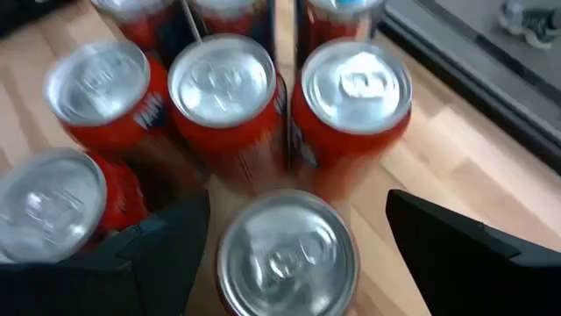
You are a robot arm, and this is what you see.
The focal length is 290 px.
camera-to-surface at column 413, row 56 distance	0.348 m
distance camera to the surface at column 405, row 252	0.095 m
depth of the surface at column 101, row 178	0.127 m
distance between the surface at column 60, row 287 and the surface at column 101, row 178	0.099 m
depth gap the surface at column 22, row 214 vs the surface at column 60, row 287	0.081 m
3D dist the surface at column 127, row 217 to the surface at column 405, row 252	0.119 m
the surface at column 127, row 217 z distance from camera	0.132 m
